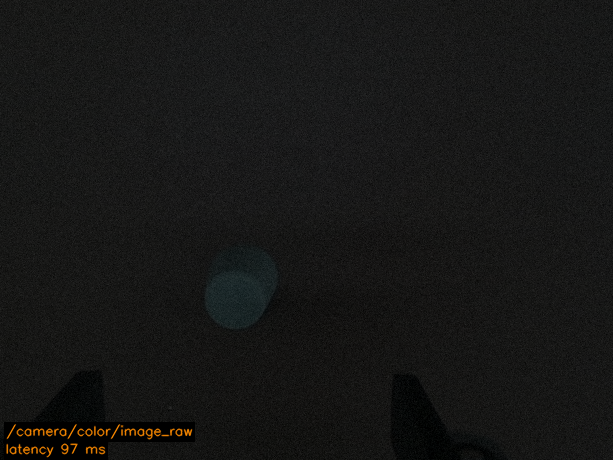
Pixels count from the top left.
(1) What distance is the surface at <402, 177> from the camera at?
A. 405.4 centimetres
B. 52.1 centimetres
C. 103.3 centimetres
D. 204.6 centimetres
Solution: B.
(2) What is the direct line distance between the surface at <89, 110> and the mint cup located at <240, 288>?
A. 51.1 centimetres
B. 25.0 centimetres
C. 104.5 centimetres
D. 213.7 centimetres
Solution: B.
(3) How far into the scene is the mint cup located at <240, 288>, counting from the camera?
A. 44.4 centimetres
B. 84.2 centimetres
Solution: A.
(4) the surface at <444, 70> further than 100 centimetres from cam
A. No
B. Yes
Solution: A.
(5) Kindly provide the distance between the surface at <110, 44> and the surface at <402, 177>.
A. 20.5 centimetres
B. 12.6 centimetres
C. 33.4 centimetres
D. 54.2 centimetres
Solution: C.
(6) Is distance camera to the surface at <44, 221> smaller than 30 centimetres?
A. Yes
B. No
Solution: B.
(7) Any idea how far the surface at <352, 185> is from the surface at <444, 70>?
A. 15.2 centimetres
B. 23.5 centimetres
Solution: A.
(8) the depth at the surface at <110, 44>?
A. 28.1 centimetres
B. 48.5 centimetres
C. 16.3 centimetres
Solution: B.
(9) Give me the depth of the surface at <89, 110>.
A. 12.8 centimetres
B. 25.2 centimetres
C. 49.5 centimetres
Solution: C.
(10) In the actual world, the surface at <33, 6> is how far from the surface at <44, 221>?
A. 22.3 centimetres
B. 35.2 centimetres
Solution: A.
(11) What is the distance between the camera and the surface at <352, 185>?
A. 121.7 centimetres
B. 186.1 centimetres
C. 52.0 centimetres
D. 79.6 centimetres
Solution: C.
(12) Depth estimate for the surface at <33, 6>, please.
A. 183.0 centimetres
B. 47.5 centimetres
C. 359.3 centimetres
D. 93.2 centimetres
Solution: B.
